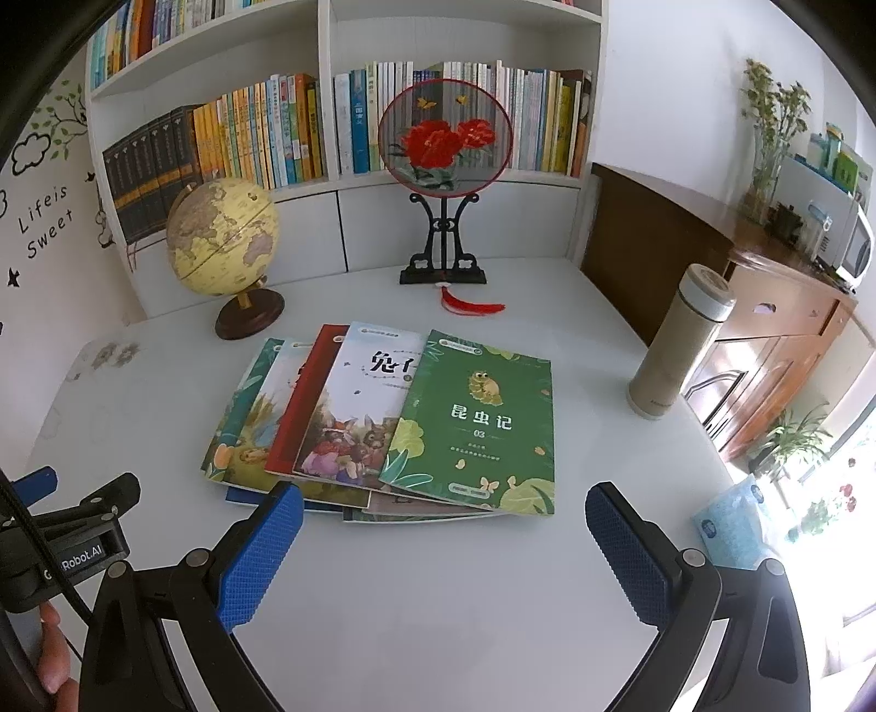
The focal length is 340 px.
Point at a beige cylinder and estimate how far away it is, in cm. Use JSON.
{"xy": [704, 300], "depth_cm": 25.9}
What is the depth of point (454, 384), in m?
0.386
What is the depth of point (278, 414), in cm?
35.2
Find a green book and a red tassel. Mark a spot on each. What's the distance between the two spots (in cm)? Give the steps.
Green book: pixel (472, 438), depth: about 34.0 cm
Red tassel: pixel (454, 305), depth: about 53.8 cm
Gap across the image: about 18.6 cm
Depth gap = 53.8 - 34.0 = 19.8 cm
Distance = sqrt(gap across the image^2 + depth gap^2) = sqrt(18.6^2 + 19.8^2) = 27.2 cm
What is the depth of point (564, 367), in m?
0.450
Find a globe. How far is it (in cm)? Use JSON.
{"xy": [223, 233], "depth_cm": 34.4}
